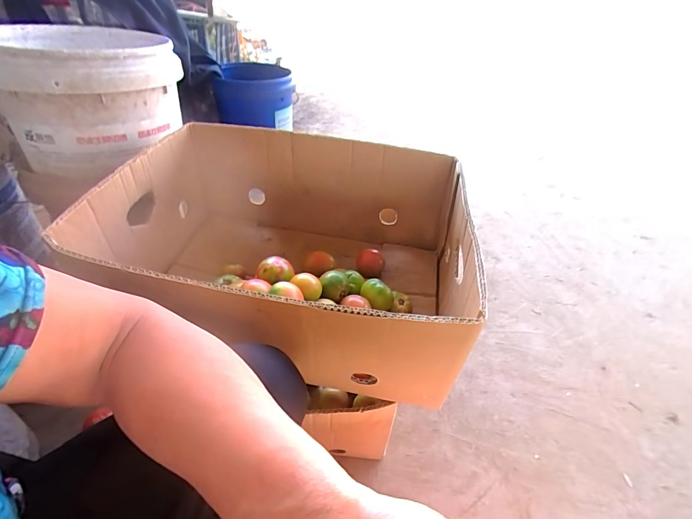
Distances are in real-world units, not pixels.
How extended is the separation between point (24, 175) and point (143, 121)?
0.737ft

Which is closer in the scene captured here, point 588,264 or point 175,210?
point 175,210

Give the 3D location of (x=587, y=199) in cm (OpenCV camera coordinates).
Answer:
(93.4, -23.2, 135.5)

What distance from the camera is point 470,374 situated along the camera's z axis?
77.0 cm

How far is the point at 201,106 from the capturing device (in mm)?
1198

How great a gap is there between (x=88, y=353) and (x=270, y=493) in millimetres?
160

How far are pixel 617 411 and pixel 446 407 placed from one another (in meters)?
0.350

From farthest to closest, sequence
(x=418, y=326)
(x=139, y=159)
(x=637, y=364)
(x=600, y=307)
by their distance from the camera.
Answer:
1. (x=600, y=307)
2. (x=637, y=364)
3. (x=139, y=159)
4. (x=418, y=326)

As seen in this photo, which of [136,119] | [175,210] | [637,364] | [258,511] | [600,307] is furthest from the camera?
[600,307]

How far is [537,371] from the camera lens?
791 millimetres

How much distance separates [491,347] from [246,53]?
6.393ft

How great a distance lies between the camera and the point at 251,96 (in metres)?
1.205

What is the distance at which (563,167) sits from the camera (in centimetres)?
146.8

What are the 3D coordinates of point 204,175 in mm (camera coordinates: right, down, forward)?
(-282, -168, 702)

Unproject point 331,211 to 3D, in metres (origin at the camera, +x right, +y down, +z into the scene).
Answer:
(-0.030, -0.096, 0.705)

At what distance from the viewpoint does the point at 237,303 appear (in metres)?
0.358

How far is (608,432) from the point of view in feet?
2.245

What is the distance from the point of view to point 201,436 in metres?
0.208

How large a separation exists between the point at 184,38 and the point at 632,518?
1559mm

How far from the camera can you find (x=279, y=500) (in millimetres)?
174

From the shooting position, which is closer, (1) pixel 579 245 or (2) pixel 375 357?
(2) pixel 375 357

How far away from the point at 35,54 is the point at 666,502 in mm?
1214

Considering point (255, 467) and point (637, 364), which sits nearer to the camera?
point (255, 467)
